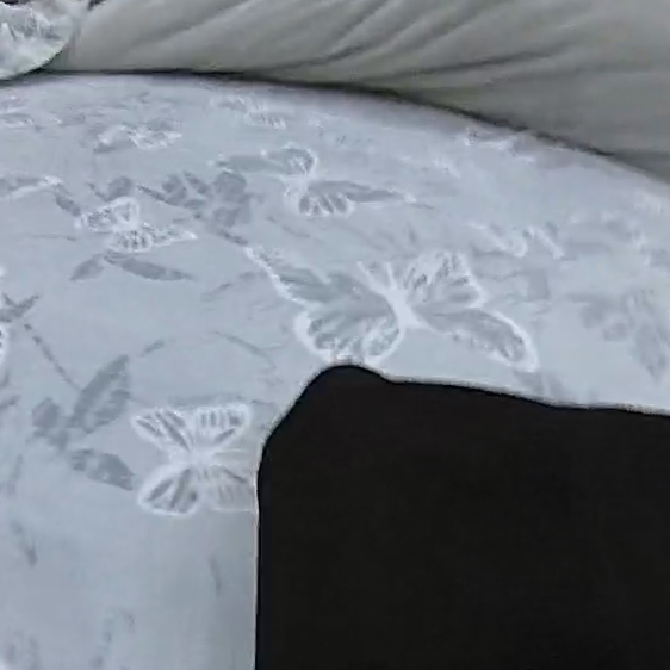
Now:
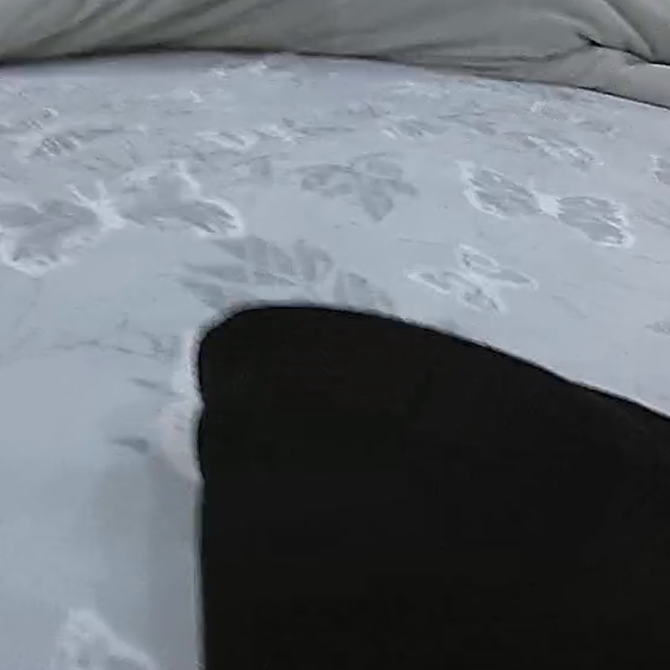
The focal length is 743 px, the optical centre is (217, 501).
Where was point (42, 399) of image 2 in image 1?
hidden
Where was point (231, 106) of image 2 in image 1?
[493, 192]
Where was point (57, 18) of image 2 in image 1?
[311, 46]
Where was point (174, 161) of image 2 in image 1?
[454, 254]
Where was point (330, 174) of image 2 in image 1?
[605, 308]
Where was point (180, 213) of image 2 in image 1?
[473, 326]
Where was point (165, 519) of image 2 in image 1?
out of view
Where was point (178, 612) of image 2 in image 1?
out of view
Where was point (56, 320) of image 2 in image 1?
hidden
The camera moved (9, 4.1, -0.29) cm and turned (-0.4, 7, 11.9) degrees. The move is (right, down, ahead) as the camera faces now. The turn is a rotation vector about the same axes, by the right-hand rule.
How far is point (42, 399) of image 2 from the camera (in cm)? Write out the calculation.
Match in image 1: hidden, so can't triangulate
Depth by eye: about 26.3 cm
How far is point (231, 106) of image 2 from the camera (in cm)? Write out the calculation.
Match in image 1: (493, 192)
Lens distortion: too large to triangulate
Depth by eye: about 56.5 cm
